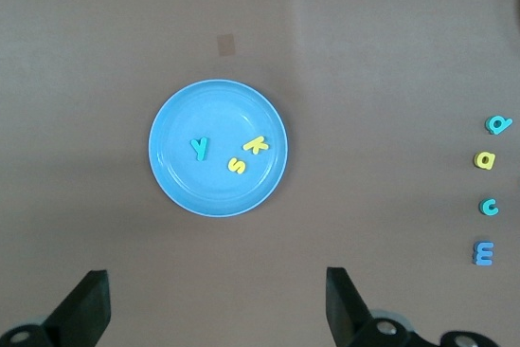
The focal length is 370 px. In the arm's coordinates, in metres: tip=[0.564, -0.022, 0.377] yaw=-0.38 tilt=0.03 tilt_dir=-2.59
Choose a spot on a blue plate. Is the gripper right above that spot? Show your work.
Blue plate: at (215, 166)
Going straight down, the gripper lands at: (240, 150)
Error right in the image ≈ -0.037 m
Error up in the image ≈ -0.022 m
Image right, in the arm's axes = (cos(yaw), sin(yaw)) = (cos(-0.38), sin(-0.38)) = (0.929, -0.371)
Image up, in the arm's axes = (-sin(yaw), cos(yaw)) = (0.371, 0.929)
Move = error right × image right + error up × image up = -0.037 × (0.929, -0.371) + (-0.022) × (0.371, 0.929) = (-0.043, -0.007) m
Goal = tip + move = (0.564, -0.022) + (-0.043, -0.007) = (0.521, -0.029) m
Distance to move = √((-0.043)² + (-0.007)²) = 0.044 m
Lined up (within 0.02 m)? 0.044 ≥ 0.02, so no
